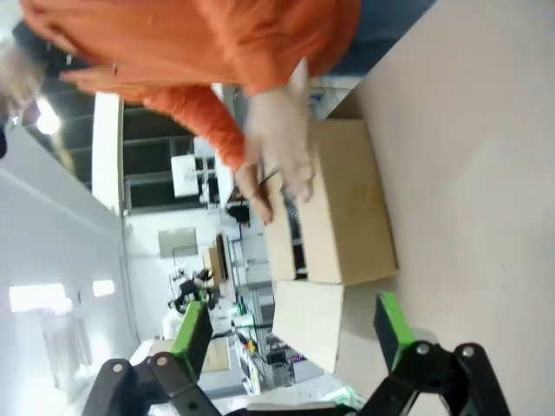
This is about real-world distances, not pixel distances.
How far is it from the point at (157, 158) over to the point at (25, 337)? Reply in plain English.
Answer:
The segment joining the point at (157, 158) and the point at (25, 337) has a length of 4039 mm.
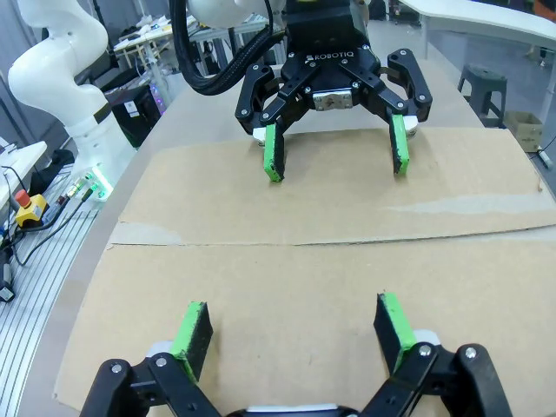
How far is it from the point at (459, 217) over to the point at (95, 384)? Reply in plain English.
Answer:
The segment joining the point at (459, 217) and the point at (95, 384) has a length of 213 mm.
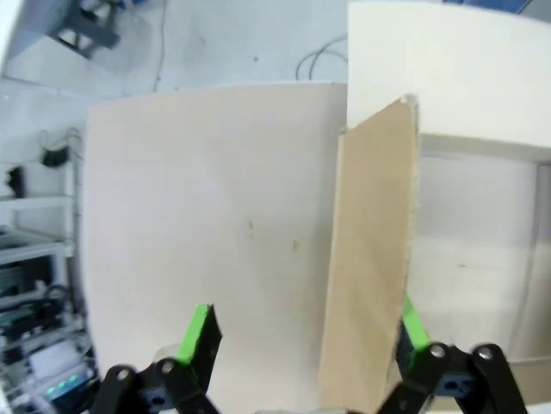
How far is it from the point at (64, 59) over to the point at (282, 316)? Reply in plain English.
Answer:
The segment joining the point at (64, 59) and the point at (282, 316) has a length of 2246 mm.
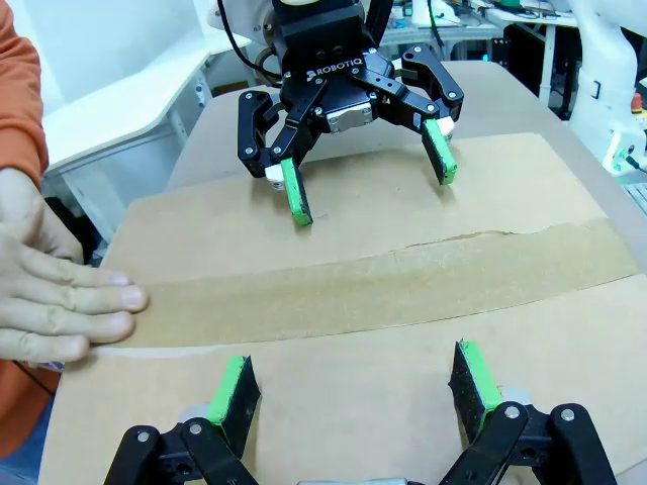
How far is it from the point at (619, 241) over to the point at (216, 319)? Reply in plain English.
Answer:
The segment joining the point at (619, 241) and the point at (216, 319) has a length of 241 mm.
